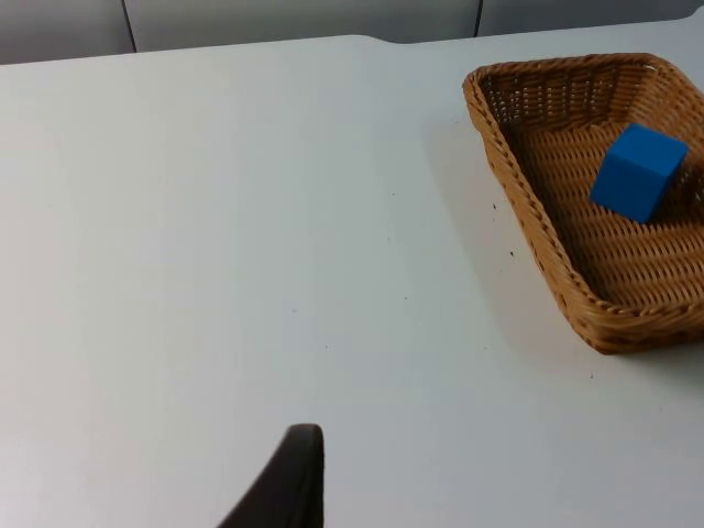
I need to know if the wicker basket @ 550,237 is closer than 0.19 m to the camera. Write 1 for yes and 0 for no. 0
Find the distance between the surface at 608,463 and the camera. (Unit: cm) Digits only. 42.6
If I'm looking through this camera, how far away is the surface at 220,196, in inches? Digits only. 23.1
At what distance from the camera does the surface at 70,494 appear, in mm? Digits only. 408
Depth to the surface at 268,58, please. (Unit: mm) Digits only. 732
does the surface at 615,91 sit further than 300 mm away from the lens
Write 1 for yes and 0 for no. 1
